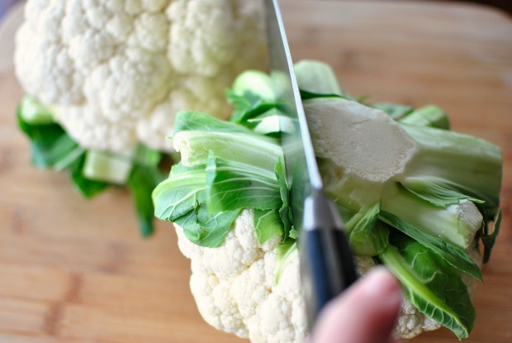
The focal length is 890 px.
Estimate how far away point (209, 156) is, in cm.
51.2
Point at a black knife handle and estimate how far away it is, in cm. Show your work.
Position in the image: (324, 254)
Opposite edges: (312, 327), (320, 192)
Span in the image = sqrt((320 - 312)^2 + (327 - 192)^2) = 135 px
Actual span ≈ 6.0 cm
Distance from the camera = focal length * actual span / span in the image = 890 * 6.0 / 135 = 39.6 cm
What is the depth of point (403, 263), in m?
0.500
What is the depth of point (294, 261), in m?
0.502
